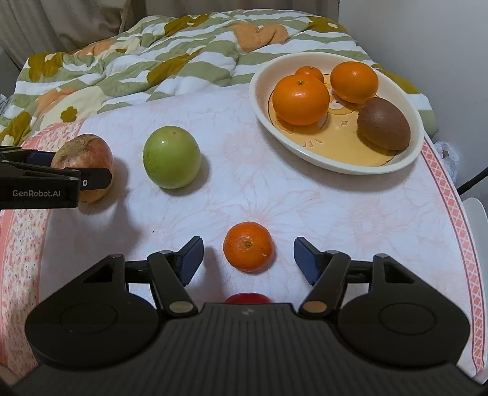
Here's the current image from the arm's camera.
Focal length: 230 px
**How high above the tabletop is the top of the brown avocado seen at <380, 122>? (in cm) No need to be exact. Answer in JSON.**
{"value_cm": 4}

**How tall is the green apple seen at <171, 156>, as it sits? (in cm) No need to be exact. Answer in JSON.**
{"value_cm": 5}

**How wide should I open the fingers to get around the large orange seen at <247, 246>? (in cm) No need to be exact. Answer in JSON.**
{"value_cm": 3}

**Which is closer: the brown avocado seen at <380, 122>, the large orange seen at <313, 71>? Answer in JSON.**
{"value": "brown avocado"}

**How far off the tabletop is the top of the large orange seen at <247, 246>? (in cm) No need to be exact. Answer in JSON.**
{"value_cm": 4}

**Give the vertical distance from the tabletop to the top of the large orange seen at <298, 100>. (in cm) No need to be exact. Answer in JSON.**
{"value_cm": 5}

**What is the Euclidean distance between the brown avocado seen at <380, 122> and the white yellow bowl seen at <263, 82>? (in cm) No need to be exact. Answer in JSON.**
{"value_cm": 14}

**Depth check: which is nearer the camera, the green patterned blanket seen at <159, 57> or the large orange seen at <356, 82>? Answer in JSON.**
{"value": "large orange"}

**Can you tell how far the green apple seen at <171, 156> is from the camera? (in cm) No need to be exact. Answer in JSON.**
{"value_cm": 18}

